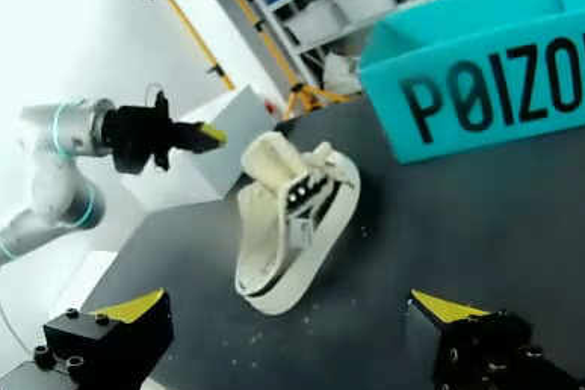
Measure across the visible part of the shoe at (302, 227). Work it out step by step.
True size ~ 13.0 cm
Opposite edges: (241, 219), (341, 233)
Size in pixels = sqrt((341 - 241)**2 + (233 - 219)**2) = 101 px
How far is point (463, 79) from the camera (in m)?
0.326
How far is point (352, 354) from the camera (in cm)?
27.1
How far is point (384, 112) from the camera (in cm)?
40.5
